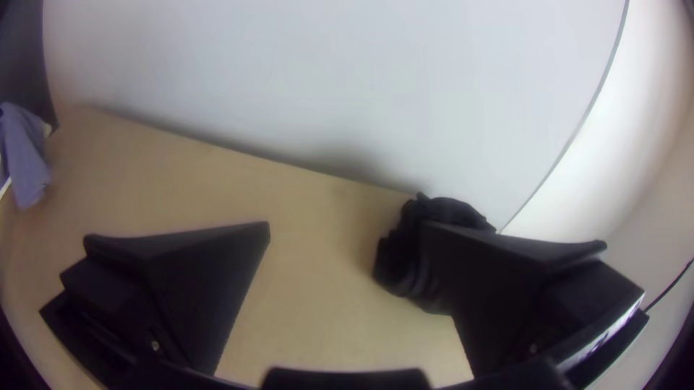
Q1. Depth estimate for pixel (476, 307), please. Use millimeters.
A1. 63 mm or so.

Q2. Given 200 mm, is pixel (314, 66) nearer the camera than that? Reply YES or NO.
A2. NO

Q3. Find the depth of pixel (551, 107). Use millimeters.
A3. That's 464 mm.

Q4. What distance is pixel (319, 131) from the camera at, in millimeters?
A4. Its depth is about 585 mm.

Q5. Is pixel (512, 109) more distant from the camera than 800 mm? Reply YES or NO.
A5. NO

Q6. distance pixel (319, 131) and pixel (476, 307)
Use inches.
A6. 21.6 in or so.

